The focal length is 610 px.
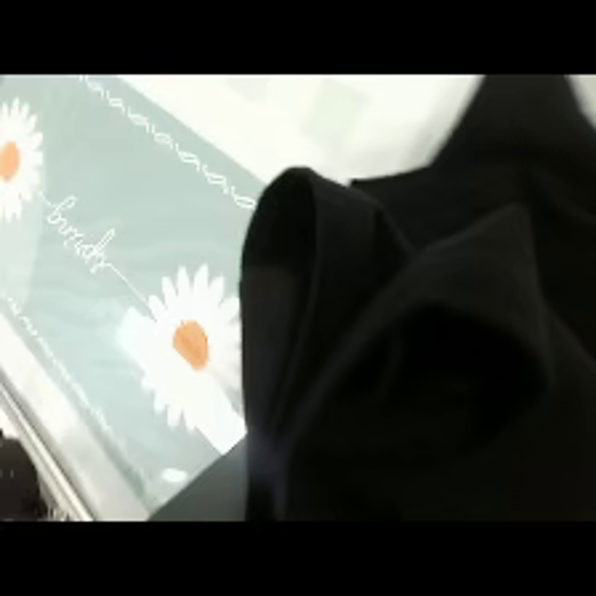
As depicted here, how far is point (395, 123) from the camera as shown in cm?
35.8

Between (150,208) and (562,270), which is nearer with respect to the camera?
(562,270)

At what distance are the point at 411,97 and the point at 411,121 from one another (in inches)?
0.55

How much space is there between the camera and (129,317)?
1.613 ft

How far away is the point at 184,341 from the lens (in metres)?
0.452

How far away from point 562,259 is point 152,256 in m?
0.292

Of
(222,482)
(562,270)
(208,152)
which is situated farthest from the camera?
(208,152)

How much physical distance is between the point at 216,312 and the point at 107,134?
19.8cm

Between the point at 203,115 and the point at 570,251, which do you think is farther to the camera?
the point at 203,115

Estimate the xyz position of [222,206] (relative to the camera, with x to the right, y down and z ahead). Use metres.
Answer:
(-0.026, -0.089, 0.433)

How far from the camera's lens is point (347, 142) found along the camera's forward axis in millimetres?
378

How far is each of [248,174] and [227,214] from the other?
0.103ft

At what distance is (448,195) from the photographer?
320 millimetres

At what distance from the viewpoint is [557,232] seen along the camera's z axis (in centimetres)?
29.6

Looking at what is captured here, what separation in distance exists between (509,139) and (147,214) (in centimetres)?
27.3

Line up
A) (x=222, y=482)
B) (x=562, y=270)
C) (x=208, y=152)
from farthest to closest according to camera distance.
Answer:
(x=208, y=152) → (x=562, y=270) → (x=222, y=482)

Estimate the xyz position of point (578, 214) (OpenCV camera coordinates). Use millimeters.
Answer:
(154, -56, 295)

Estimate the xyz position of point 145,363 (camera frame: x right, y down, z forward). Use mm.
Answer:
(-90, 25, 481)

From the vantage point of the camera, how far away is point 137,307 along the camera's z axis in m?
0.485

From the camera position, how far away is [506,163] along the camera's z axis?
0.313m

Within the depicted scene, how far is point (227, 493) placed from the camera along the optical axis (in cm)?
14.3

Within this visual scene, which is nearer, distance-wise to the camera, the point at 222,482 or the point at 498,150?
the point at 222,482

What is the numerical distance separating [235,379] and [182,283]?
87mm
